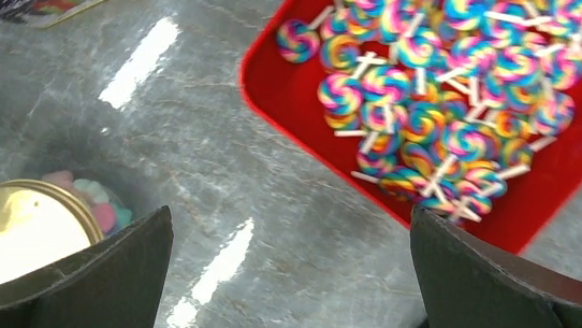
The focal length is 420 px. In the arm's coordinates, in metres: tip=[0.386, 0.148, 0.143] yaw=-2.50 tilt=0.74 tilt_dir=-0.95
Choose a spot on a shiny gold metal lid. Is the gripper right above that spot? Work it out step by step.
Shiny gold metal lid: pixel (24, 225)
Where the gripper would land: (289, 169)
Error right in the picture ~ -0.137 m
Error up in the picture ~ -0.018 m
Picture right, in the arm's axes = (cos(yaw), sin(yaw)) = (cos(-2.50), sin(-2.50)) = (-0.801, -0.598)
Picture up, in the arm's axes = (-sin(yaw), cos(yaw)) = (0.598, -0.801)
Move = error right * picture right + error up * picture up = -0.137 * (-0.801, -0.598) + (-0.018) * (0.598, -0.801) = (0.099, 0.096) m
Target = tip + move = (0.386, 0.148) + (0.099, 0.096) = (0.485, 0.244) m
Distance to move = sqrt(0.099**2 + 0.096**2) = 0.138 m
Lined up (within 0.02 m)? 0.138 >= 0.02, so no
